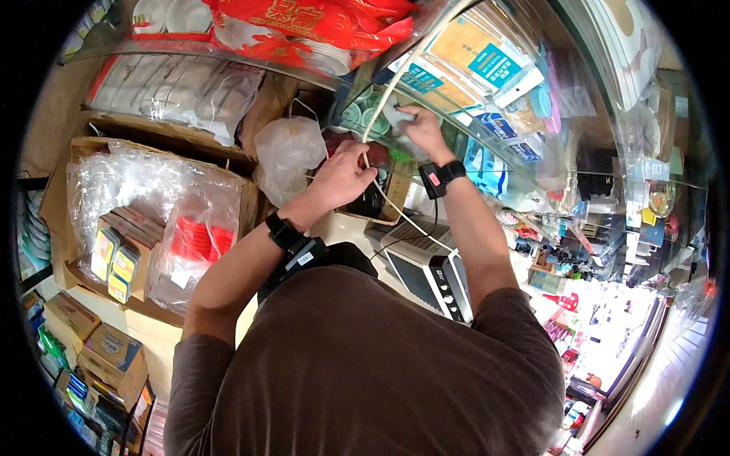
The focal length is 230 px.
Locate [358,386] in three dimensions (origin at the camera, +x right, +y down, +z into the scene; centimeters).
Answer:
(-1.1, 18.0, 22.0)

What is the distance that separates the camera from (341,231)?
5.163 ft

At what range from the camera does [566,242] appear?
965 millimetres

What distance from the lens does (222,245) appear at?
1.517ft

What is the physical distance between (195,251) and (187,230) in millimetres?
56

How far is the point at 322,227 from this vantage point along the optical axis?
1582 millimetres

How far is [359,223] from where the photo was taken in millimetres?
1589

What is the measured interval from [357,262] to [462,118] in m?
0.635

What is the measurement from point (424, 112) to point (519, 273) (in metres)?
1.485

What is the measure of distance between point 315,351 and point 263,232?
0.591 feet

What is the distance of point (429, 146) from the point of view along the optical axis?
44.6cm

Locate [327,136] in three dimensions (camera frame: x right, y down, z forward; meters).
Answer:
(-0.160, -0.362, 0.863)

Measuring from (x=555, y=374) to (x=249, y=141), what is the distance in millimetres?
663

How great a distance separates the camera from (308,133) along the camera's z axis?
0.541m

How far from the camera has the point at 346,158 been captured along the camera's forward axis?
1.187ft

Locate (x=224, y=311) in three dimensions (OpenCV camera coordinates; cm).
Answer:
(-19.5, 11.4, 25.8)

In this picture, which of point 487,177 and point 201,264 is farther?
point 487,177

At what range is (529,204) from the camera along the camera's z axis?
1.944 feet

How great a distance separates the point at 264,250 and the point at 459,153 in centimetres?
57.6
